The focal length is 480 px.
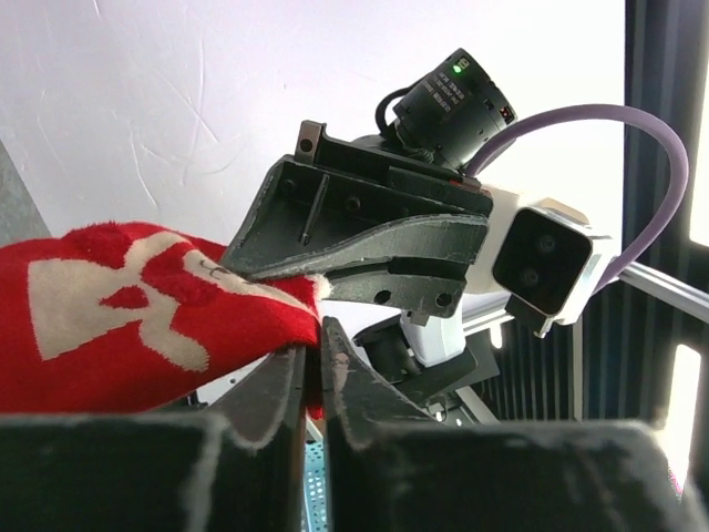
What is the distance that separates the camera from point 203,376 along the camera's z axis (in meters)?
0.12

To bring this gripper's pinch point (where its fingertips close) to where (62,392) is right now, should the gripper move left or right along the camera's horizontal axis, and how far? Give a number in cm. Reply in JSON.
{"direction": "left", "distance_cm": 5.9}

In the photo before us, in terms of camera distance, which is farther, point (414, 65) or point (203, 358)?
point (414, 65)

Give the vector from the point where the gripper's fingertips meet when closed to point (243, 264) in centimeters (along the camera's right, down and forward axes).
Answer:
(-2.4, -2.0, 0.7)

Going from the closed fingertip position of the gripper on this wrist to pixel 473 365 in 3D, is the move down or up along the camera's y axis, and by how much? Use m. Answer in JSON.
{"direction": "down", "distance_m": 0.092}

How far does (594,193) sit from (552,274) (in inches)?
32.05

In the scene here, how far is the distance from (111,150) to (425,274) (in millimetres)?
579

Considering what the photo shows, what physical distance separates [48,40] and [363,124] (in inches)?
17.14

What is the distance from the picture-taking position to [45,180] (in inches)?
24.31

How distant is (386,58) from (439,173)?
1.795 ft

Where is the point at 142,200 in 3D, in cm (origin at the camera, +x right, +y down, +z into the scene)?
(-30.9, -9.6, 67.5)

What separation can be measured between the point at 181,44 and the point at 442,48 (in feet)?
1.25

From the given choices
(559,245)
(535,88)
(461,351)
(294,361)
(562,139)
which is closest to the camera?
(294,361)

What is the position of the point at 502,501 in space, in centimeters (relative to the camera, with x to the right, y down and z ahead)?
(0.9, 1.5, 3.1)

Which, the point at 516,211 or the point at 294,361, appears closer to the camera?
the point at 294,361

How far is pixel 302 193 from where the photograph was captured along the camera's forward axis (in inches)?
8.52

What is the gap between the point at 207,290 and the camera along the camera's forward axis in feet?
0.44

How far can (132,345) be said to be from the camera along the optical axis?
0.395 ft

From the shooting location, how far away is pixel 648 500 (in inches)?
1.24

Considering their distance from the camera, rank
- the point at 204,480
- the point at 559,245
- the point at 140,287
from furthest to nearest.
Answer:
the point at 559,245, the point at 140,287, the point at 204,480

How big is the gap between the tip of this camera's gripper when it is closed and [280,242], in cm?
4.4

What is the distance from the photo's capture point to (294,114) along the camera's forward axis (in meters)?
0.70

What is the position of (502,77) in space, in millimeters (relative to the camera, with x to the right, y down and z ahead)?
(233, -300, 778)

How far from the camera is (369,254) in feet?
0.63

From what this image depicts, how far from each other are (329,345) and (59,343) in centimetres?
7.1

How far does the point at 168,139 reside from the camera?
655 millimetres
